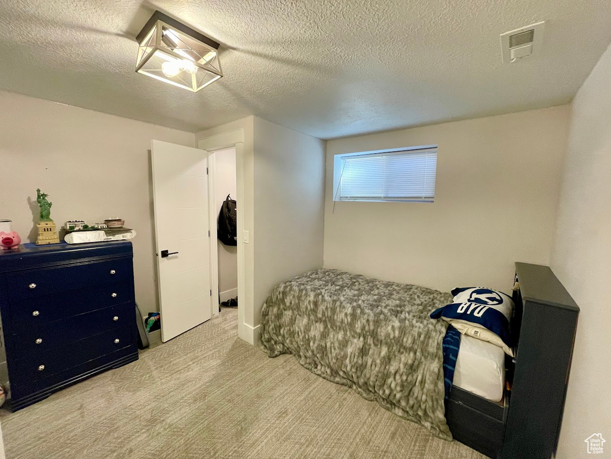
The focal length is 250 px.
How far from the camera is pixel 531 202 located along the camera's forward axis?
214 cm

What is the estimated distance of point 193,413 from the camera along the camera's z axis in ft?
5.96

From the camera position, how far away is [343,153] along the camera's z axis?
10.7ft

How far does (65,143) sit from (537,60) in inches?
139

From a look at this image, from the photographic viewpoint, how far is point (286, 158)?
2.82m

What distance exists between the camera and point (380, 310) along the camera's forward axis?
6.98ft

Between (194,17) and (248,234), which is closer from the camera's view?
(194,17)

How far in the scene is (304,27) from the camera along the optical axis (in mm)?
1155

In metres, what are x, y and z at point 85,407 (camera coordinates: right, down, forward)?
(-1.62, 1.32, 1.84)

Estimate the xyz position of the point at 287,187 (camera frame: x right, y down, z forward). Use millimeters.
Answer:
(-206, -484, 2865)

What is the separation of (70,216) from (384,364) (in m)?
3.06

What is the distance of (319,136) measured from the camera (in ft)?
10.3

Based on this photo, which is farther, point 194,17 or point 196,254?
point 196,254

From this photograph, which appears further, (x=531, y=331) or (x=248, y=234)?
(x=248, y=234)

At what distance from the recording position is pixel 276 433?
1.69 m

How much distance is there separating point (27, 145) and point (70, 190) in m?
0.43

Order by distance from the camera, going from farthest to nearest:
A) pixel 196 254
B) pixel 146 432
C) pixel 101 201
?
pixel 196 254, pixel 101 201, pixel 146 432

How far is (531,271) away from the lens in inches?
76.5

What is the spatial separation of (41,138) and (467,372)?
3.75 metres

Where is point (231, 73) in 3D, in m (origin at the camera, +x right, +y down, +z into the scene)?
(-0.47, -1.00, 1.59)

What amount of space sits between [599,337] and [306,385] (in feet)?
6.14

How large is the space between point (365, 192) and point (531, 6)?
7.39 feet

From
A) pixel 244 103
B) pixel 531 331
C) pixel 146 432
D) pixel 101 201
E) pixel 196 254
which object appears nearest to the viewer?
pixel 531 331
